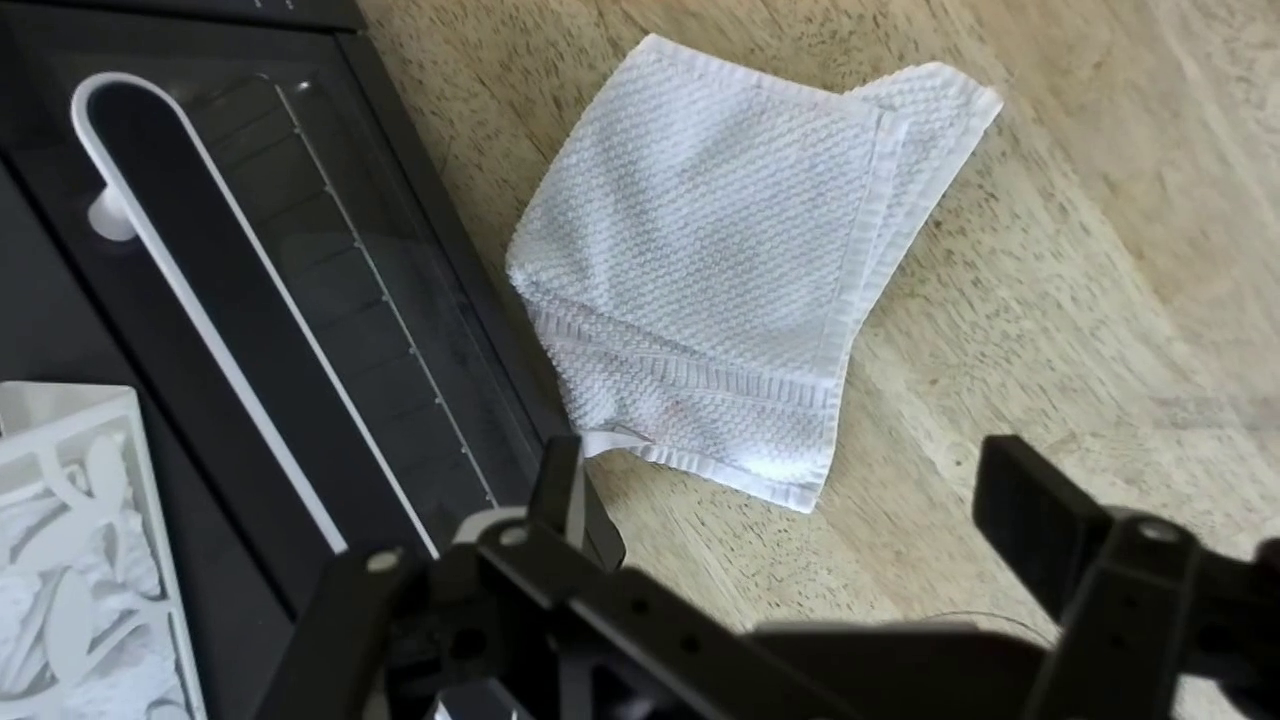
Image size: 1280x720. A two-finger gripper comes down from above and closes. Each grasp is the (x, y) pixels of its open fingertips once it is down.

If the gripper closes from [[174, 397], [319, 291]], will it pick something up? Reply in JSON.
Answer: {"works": true}

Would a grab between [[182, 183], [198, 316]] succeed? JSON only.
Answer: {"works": false, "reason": "too_narrow"}

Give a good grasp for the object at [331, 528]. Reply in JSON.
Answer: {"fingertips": [[185, 339], [272, 302]]}

